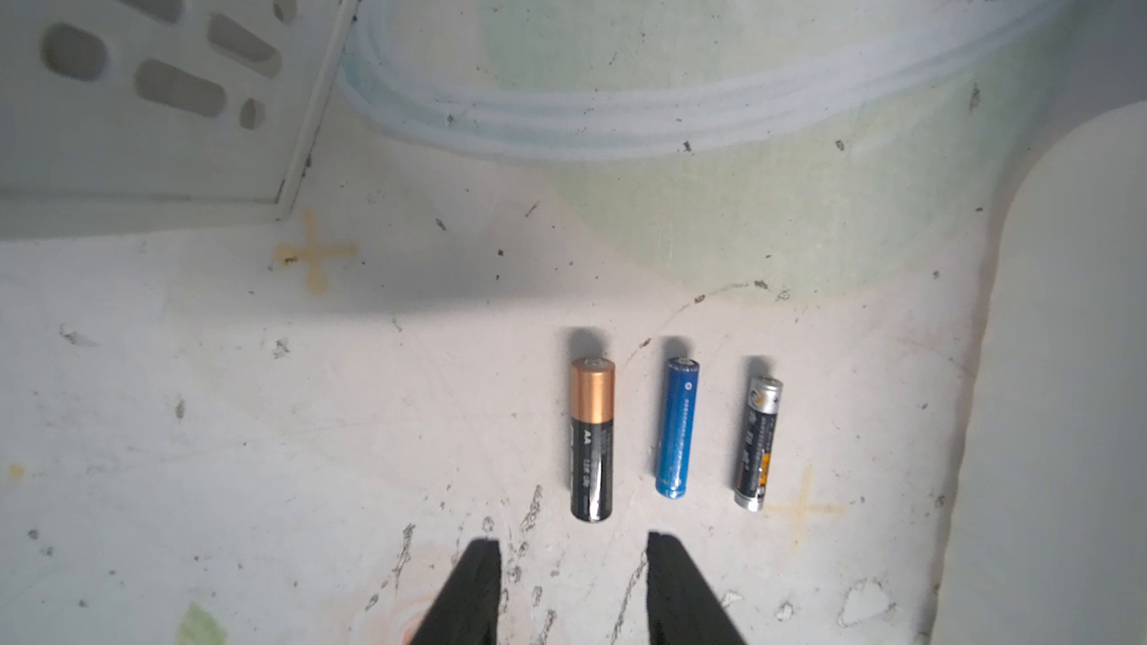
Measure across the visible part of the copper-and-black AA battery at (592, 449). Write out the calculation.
Physical size ≈ 5.0 cm
Edge pixels: (592, 357), (592, 521)
Size in the image = 521 − 357 = 164 px
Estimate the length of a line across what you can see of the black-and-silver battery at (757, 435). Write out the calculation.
Physical size ≈ 4.3 cm
Edge pixels: (746, 508), (767, 376)
Size in the image = √((767 − 746)² + (508 − 376)²) = 134 px
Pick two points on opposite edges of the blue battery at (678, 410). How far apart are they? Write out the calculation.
Physical size ≈ 4.5 cm
Edge pixels: (670, 497), (683, 357)
Size in the image = √((683 − 670)² + (497 − 357)²) = 141 px
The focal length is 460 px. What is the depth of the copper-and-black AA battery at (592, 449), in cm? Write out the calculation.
Distance from the camera = focal length × physical size ÷ size in the image = 460 × 5.0 ÷ 164 = 14.0 cm
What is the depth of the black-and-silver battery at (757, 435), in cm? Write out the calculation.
Distance from the camera = focal length × physical size ÷ size in the image = 460 × 4.3 ÷ 134 = 14.8 cm
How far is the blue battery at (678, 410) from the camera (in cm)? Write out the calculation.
Distance from the camera = focal length × physical size ÷ size in the image = 460 × 4.5 ÷ 141 = 14.7 cm
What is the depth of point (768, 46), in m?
0.142
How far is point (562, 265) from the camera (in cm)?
14.7
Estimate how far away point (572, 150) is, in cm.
14.2
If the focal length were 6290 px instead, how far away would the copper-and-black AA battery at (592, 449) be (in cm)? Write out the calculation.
Distance from the camera = focal length × physical size ÷ size in the image = 6290 × 5.0 ÷ 164 = 191.8 cm
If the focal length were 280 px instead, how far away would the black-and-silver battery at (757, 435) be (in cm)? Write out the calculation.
Distance from the camera = focal length × physical size ÷ size in the image = 280 × 4.3 ÷ 134 = 9.0 cm
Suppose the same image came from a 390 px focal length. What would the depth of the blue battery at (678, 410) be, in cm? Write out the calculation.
Distance from the camera = focal length × physical size ÷ size in the image = 390 × 4.5 ÷ 141 = 12.4 cm
